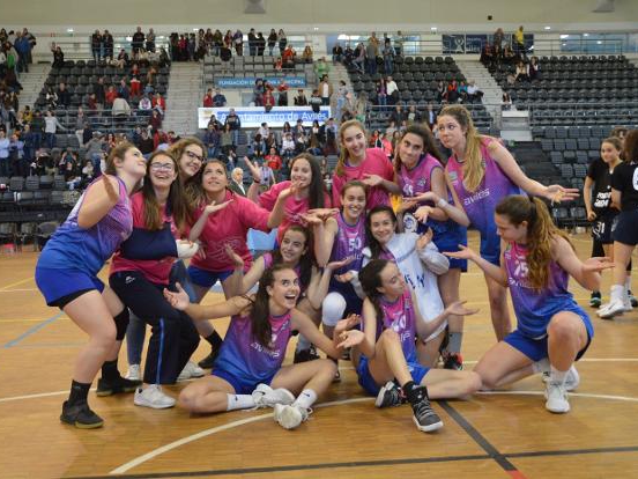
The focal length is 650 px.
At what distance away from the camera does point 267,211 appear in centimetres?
482

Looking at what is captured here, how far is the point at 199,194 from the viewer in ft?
15.4

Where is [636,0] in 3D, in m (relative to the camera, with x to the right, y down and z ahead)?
(13.94, -10.49, 28.73)

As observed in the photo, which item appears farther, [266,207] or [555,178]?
[555,178]

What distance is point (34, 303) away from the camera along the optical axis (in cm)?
829

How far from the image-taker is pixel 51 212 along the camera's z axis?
16.0m

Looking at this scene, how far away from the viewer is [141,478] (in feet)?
9.75

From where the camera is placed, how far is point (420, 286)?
14.8ft

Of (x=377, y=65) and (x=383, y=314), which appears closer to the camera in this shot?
(x=383, y=314)

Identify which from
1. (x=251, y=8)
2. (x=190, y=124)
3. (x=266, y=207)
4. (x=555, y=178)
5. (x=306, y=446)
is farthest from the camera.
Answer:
(x=251, y=8)

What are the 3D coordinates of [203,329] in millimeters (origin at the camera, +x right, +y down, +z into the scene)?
(-894, 696, 5035)

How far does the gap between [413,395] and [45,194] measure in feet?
48.1

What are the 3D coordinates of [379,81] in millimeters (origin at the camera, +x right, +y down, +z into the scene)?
(2204, -5733, 23628)

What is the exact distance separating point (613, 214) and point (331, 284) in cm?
384

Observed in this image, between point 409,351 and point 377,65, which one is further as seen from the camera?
point 377,65

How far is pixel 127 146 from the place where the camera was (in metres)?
3.98

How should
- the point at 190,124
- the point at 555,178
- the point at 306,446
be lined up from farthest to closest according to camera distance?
the point at 190,124
the point at 555,178
the point at 306,446

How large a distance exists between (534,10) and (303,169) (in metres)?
27.6

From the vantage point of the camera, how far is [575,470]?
2.96m

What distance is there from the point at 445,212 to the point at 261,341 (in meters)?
1.59

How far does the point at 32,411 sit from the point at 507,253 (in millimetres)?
3129

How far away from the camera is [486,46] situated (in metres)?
26.9

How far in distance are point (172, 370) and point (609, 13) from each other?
99.2 feet
